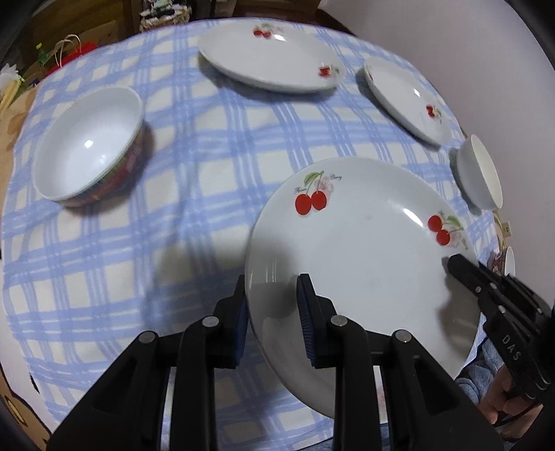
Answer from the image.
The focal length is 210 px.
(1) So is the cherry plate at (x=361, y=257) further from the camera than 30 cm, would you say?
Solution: Nope
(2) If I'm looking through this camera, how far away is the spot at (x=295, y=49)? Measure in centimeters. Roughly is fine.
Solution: ~24 cm
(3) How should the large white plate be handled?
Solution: Gently, by the rim
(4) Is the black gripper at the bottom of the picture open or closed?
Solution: It is open, with its two fingers apart.
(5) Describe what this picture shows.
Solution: Black grippers are working around a large white plate with cherry designs, above a table with a blue and white checked cloth and other white dishes.
